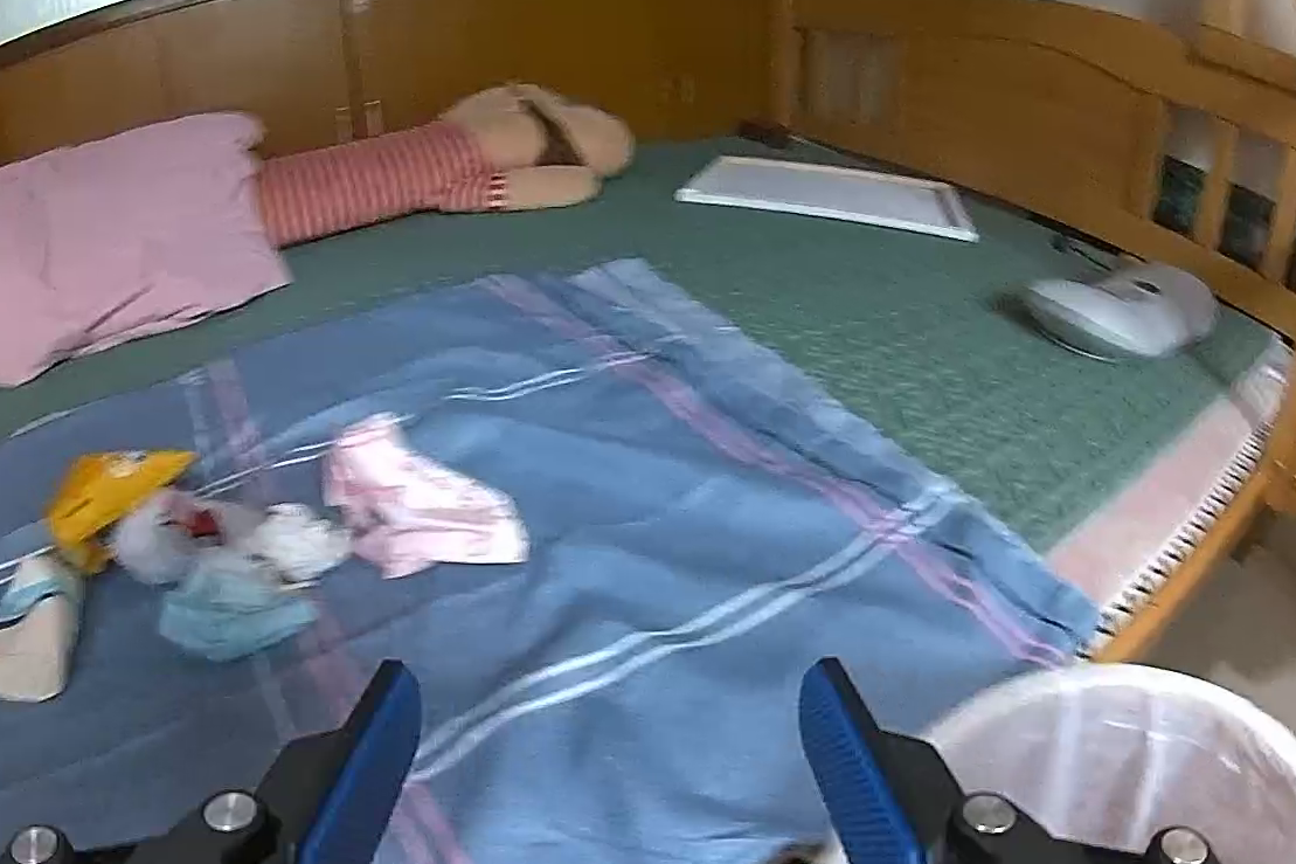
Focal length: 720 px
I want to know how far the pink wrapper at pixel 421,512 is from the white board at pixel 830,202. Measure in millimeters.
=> Roughly 999 millimeters
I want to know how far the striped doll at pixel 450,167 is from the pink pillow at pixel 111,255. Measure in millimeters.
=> Roughly 567 millimeters
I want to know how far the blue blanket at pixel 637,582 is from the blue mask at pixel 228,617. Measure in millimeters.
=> Roughly 236 millimeters
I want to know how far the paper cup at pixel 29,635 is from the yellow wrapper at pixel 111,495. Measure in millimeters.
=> Roughly 106 millimeters
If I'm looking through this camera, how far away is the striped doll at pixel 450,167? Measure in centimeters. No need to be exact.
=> Roughly 109 centimeters
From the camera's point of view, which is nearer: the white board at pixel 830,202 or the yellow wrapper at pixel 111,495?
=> The yellow wrapper
